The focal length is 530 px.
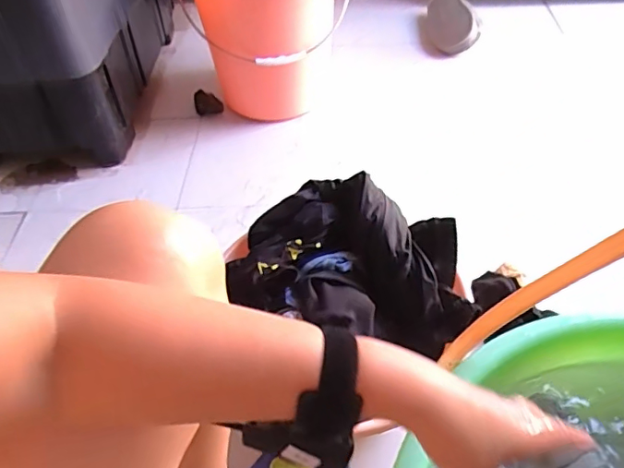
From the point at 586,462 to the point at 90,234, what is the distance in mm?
482

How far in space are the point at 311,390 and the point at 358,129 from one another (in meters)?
1.129

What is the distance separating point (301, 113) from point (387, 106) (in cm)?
29.2

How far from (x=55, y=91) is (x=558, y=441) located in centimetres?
100.0

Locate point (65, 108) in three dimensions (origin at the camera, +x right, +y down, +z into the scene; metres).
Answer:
(-0.475, -0.241, 1.029)

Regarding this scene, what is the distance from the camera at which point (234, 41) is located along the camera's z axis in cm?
110.1

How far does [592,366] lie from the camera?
0.562 metres

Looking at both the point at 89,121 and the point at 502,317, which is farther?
the point at 89,121

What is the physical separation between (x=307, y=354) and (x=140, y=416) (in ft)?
0.305

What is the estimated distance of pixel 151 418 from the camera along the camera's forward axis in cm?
27.9

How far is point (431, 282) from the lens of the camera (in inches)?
26.28

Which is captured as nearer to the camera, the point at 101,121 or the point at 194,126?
the point at 101,121

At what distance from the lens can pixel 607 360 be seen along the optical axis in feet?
1.836

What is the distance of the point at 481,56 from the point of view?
1.352 m

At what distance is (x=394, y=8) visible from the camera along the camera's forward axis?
5.054 feet

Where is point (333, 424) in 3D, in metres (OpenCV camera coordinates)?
(0.012, 0.106, 0.291)

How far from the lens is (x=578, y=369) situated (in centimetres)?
56.4

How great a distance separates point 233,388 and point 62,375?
0.082 metres

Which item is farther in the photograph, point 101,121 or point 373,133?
point 373,133

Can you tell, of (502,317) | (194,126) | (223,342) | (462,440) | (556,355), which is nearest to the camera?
(223,342)

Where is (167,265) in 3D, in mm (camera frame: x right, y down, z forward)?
(-92, 20, 336)

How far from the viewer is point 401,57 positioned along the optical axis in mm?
1369

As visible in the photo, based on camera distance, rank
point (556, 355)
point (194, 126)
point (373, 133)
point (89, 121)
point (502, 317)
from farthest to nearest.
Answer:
point (373, 133) > point (194, 126) > point (89, 121) > point (556, 355) > point (502, 317)
